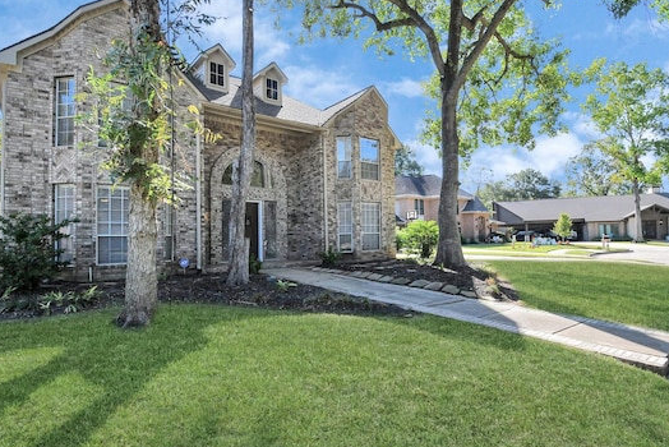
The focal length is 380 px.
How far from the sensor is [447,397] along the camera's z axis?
370 cm

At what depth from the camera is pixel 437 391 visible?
3.80 m

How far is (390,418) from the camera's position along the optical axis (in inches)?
131

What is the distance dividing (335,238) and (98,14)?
32.7 feet

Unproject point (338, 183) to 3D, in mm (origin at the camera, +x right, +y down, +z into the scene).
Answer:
(133, -1557, 14738)

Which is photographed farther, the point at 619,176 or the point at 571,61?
the point at 619,176

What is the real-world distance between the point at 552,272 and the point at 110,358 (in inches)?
484

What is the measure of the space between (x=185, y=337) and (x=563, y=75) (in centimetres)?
1612

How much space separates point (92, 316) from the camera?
5878 millimetres

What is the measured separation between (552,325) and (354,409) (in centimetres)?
468

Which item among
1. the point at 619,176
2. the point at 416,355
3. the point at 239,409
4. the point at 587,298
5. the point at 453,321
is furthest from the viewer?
the point at 619,176

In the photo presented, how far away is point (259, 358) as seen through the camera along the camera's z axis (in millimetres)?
4414

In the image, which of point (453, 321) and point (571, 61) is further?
point (571, 61)

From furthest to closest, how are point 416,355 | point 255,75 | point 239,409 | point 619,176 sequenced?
1. point 619,176
2. point 255,75
3. point 416,355
4. point 239,409

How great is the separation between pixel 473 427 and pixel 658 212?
4968 cm

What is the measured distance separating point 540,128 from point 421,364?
14.2 meters

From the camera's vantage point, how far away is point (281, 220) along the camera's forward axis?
14039 mm

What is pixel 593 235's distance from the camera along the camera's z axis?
4239 cm

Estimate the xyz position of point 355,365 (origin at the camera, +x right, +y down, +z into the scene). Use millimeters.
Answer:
(221, 1577, 4279)

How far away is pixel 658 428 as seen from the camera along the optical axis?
3.46 meters

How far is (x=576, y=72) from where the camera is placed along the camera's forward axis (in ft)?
49.1

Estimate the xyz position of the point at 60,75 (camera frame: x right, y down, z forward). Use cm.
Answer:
(-712, -383, 939)

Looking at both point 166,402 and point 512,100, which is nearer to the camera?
point 166,402
